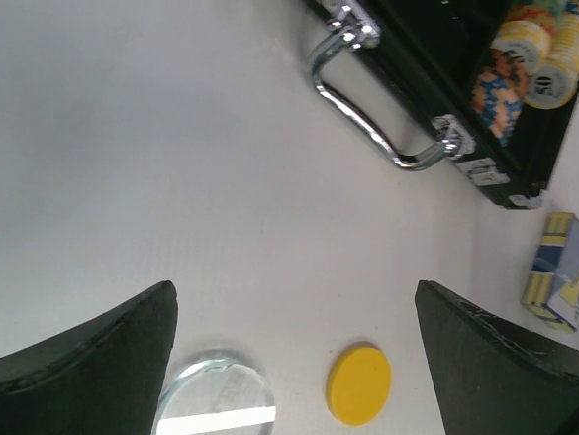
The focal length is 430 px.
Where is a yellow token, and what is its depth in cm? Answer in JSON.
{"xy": [361, 372], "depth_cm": 26.7}
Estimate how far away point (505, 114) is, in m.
0.27
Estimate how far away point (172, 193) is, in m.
0.20
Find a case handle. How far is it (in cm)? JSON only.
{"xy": [355, 32], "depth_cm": 21.3}
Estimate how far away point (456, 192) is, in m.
0.31
